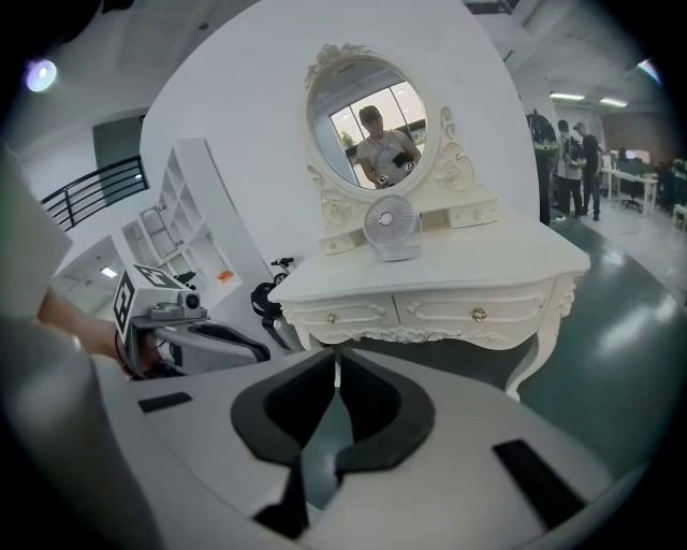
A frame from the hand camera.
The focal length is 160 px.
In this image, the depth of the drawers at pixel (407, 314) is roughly 416 mm.
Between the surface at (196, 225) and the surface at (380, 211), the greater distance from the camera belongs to the surface at (196, 225).
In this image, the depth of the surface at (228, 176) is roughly 916 mm.
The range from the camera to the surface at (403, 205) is 388 mm.
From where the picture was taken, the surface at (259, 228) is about 1057 mm away.
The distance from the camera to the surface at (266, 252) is 1158 mm.
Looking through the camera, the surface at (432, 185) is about 528 mm away.
